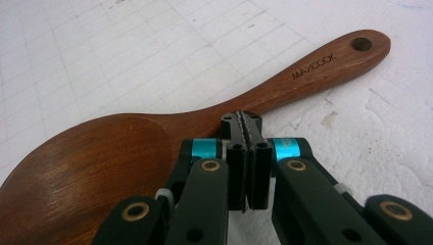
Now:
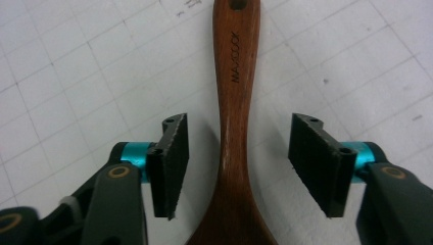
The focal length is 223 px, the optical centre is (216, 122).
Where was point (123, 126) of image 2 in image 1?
[60, 65]
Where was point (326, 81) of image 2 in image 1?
[193, 19]
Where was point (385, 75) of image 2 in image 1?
[230, 10]
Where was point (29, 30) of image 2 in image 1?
[17, 30]
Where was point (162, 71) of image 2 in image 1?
[93, 34]
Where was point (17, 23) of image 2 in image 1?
[11, 29]
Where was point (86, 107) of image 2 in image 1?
[39, 60]
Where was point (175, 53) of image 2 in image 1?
[103, 25]
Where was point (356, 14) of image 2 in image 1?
out of view
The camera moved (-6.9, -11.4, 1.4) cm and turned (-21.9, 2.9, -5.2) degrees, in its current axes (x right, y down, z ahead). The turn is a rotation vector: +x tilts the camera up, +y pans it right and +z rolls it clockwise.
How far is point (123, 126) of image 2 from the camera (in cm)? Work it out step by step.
Match in image 1: (60, 65)
Lens distortion: small
Without the rotation = (60, 65) rotated by (21.9, -2.9, 5.2) degrees = (16, -67)
Shift in y = -67 - 126 = -193 px
Pixels from centre = -67 - 122 = -189 px
Depth = (focal length * move down - pixels from centre * move ahead) / shift = (223 * (-11.4) - (-189) * 1.4) / (-193) = (-2542.2 - (-264.6)) / (-193) = -2277.6 / (-193) = 11.8 cm
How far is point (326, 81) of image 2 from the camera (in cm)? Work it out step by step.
Match in image 1: (193, 19)
Lens distortion: small
Without the rotation = (193, 19) rotated by (21.9, -2.9, 5.2) degrees = (189, -119)
Shift in y = -119 - 81 = -200 px
Pixels from centre = -119 - 122 = -241 px
Depth = (focal length * move down - pixels from centre * move ahead) / shift = (223 * (-11.4) - (-241) * 1.4) / (-200) = (-2542.2 - (-337.4)) / (-200) = -2204.8 / (-200) = 11.0 cm
